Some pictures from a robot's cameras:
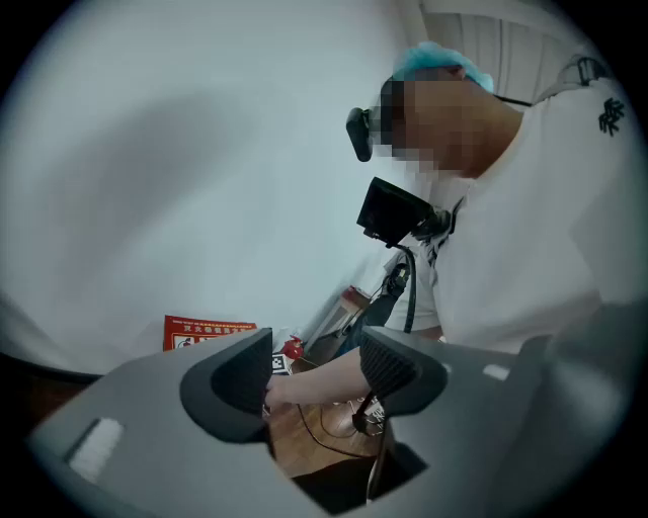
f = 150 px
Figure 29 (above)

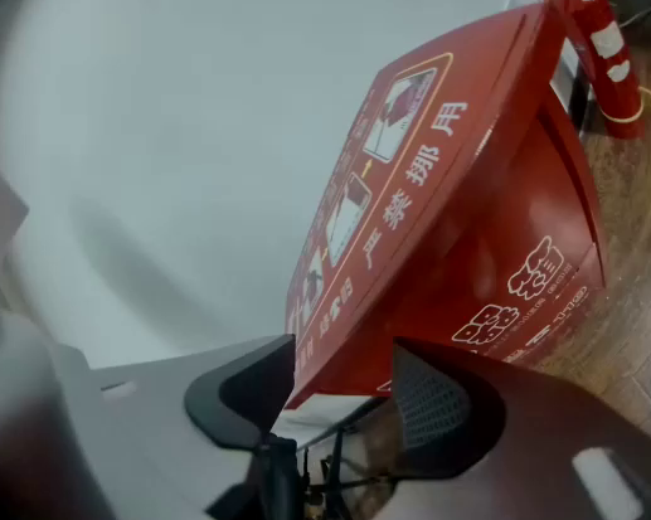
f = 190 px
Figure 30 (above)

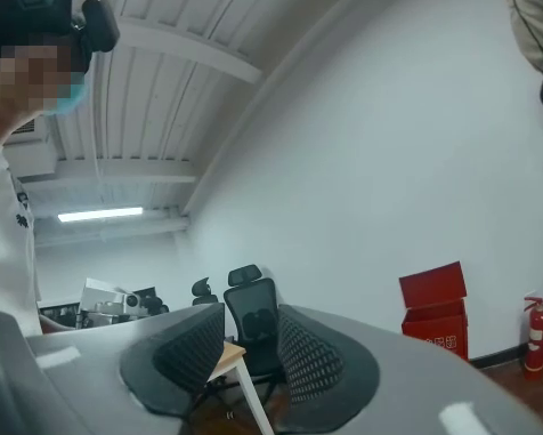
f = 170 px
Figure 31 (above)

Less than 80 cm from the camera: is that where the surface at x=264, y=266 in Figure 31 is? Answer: no
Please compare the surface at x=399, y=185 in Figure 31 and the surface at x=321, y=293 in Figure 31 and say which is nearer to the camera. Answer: the surface at x=399, y=185 in Figure 31
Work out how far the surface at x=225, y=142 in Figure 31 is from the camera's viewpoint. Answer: 152.2 cm
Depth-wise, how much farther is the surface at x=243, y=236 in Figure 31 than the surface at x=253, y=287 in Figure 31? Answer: 27.0 cm
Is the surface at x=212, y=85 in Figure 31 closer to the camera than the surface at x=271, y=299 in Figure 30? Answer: no
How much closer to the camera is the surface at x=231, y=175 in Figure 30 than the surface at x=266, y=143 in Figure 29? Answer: 9.4 cm
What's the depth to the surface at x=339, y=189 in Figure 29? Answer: 60.4 cm
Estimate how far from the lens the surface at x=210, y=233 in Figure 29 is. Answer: 37.1 cm
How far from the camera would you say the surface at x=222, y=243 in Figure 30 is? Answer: 32.8 cm
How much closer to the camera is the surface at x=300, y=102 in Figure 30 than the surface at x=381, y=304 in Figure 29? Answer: 51.2 cm
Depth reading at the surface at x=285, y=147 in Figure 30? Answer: 24.2 cm
